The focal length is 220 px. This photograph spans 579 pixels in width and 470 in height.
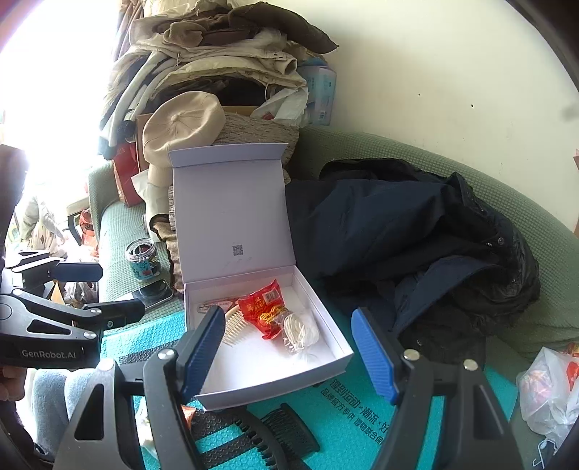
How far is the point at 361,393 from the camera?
279mm

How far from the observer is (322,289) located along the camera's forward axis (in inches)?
17.40

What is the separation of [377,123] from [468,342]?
698 millimetres

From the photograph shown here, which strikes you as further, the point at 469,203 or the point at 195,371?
the point at 469,203

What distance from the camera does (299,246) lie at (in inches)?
16.64

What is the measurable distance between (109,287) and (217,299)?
300 millimetres

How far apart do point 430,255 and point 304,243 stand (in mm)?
221

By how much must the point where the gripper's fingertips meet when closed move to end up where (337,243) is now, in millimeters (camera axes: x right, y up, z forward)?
(76, 47, 212)

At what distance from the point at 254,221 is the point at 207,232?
0.093 metres

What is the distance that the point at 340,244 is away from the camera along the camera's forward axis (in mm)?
339

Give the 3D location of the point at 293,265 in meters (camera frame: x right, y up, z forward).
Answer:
(0.010, -0.032, 0.451)

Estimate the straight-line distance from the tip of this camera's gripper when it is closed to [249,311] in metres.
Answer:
0.254

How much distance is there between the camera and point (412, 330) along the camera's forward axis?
29.7cm

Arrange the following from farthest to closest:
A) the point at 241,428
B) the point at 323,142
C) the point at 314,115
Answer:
the point at 314,115 > the point at 323,142 > the point at 241,428

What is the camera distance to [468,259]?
24.1 cm

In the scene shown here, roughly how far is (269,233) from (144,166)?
0.425 meters

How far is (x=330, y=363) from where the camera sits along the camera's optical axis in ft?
0.894

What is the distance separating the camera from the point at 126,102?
40.4 cm

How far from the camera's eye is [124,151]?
652 millimetres

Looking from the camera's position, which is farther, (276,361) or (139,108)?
(139,108)

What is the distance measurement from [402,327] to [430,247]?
0.428 feet

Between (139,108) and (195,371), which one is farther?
(139,108)

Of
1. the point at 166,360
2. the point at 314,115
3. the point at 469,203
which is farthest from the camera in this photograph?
the point at 314,115

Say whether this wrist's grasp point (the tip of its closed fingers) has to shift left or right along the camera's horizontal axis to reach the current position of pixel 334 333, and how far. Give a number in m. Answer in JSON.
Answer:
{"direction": "right", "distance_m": 0.073}

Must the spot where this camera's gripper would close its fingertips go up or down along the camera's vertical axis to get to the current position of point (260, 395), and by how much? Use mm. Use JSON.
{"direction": "down", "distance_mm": 162}

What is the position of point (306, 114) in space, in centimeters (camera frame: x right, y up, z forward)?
(6.6, 49.2, 69.9)

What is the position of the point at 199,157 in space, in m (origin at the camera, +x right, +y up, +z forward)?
(-0.167, 0.174, 0.370)
